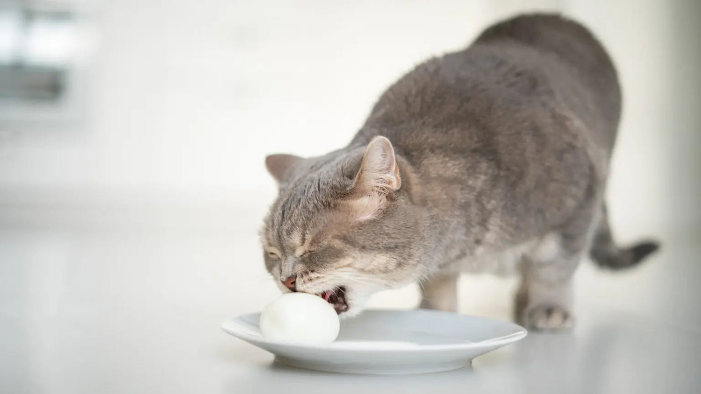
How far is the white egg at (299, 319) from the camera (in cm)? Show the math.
Endpoints: (260, 314), (340, 322)
True size ≈ 5.2 cm
Size in the image = √((340 - 260)² + (322 - 314)²) = 80 px
Focal length ≈ 1200 px
Depth = focal length × true size / size in the image = 1200 × 5.2 / 80 = 78.0 cm
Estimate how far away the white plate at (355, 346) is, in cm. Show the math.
Endpoints: (226, 333), (527, 333)
True size ≈ 20.2 cm
Size in the image = 527 - 226 = 301 px
Depth = focal length × true size / size in the image = 1200 × 20.2 / 301 = 80.5 cm
